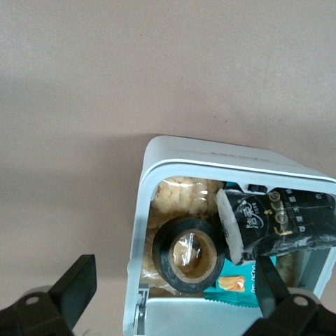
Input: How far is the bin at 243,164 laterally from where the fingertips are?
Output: The lateral move that lines the hand up with the bin at 243,164 is 4 cm to the right.
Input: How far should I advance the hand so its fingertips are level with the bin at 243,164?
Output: In the gripper's forward direction, the gap from the tips to the bin at 243,164 measures 1 cm.
